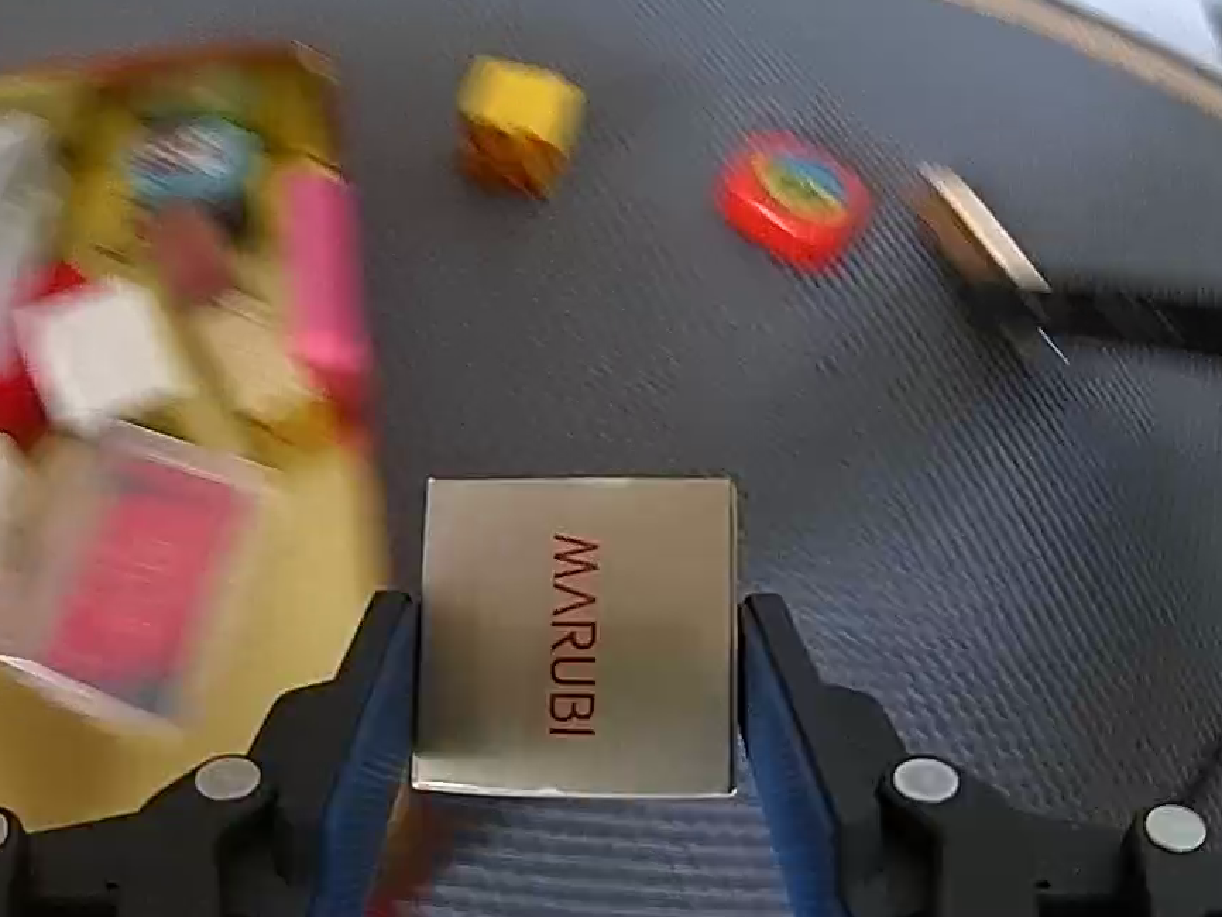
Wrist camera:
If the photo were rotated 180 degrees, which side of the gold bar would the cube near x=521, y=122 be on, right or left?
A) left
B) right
B
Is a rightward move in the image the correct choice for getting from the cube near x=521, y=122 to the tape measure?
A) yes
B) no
A
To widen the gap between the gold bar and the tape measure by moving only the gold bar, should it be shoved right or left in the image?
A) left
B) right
B
